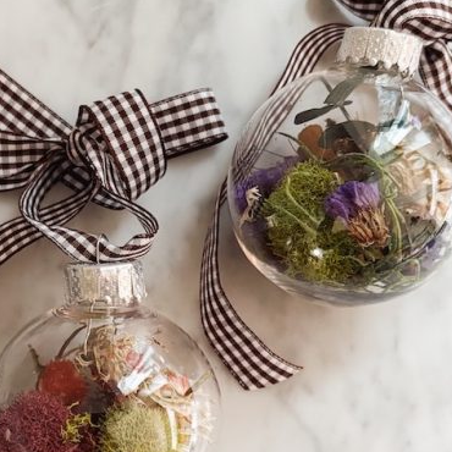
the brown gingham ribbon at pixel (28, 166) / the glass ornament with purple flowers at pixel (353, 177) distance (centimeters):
10.9
